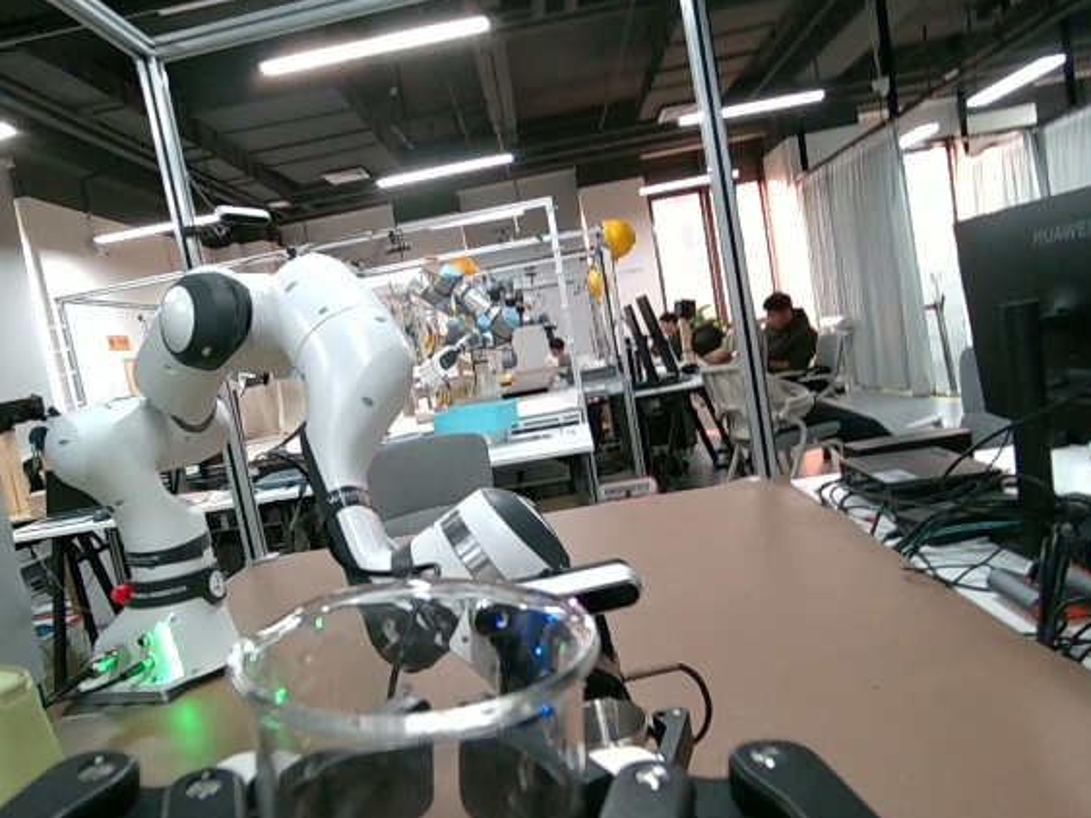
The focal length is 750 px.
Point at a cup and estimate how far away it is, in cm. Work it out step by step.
Pixel: (421, 758)
Edges: (260, 737), (582, 737)
Size in the image = 582 - 260 = 322 px
Real size ~ 4.4 cm
Distance from the camera = focal length * real size / size in the image = 750 * 4.4 / 322 = 10.2 cm
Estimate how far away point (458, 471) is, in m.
2.580
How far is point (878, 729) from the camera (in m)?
0.640
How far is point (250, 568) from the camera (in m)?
1.634
